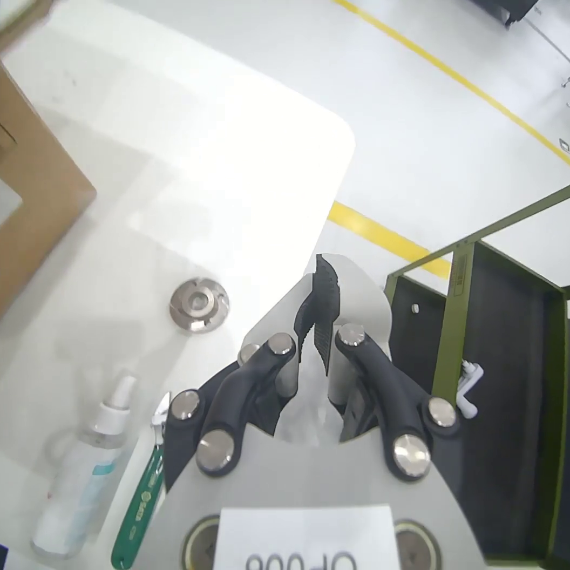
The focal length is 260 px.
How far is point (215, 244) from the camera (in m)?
0.290
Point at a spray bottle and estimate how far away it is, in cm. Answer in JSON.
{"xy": [86, 475], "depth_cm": 18.2}
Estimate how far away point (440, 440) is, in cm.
6.3
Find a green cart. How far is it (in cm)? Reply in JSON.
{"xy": [523, 378], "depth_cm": 60.7}
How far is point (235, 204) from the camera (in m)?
0.309
